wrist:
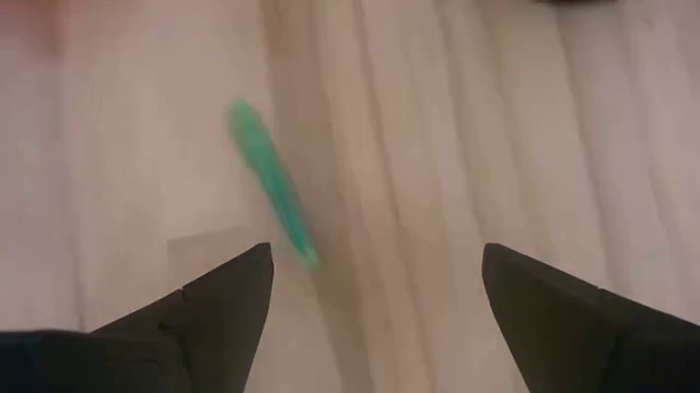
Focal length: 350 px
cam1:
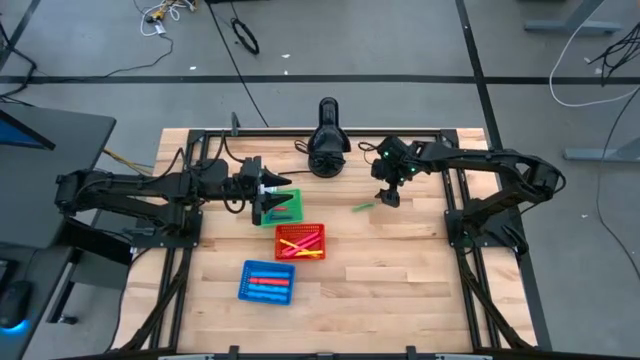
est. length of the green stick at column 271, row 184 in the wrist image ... 9.1 centimeters
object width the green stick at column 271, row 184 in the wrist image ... 1.4 centimeters
